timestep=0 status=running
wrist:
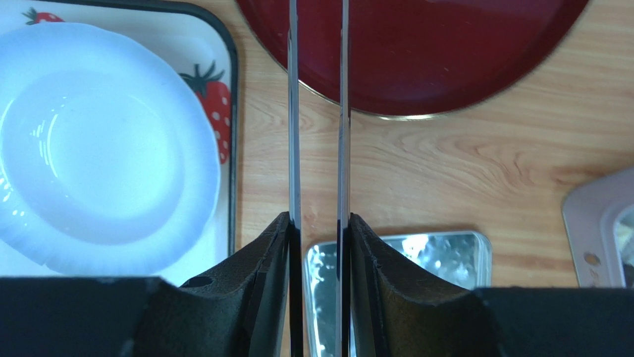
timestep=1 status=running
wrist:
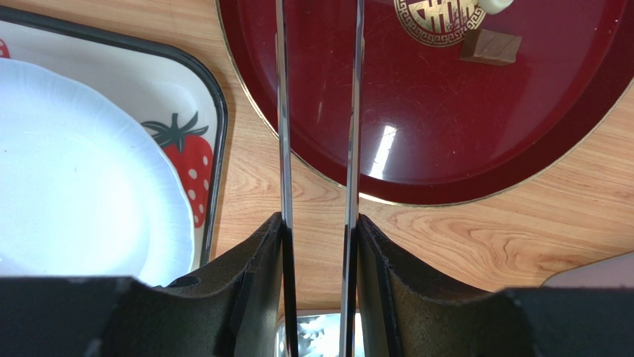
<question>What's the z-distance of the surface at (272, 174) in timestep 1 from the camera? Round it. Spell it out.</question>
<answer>ten inches</answer>
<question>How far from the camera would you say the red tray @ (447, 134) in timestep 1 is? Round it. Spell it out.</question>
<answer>ten inches</answer>
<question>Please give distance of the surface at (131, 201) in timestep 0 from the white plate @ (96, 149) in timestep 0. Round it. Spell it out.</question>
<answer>two inches</answer>
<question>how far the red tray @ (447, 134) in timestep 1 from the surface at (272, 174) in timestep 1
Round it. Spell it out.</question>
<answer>six inches</answer>
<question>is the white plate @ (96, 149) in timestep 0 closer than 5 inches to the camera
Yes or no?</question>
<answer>no</answer>
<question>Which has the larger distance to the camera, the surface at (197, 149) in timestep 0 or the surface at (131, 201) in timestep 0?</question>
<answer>the surface at (131, 201) in timestep 0</answer>
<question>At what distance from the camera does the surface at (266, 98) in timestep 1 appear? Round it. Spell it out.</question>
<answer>nine inches</answer>
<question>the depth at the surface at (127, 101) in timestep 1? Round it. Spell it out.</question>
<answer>nine inches</answer>
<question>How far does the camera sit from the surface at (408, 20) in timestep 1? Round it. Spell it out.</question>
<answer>nine inches</answer>
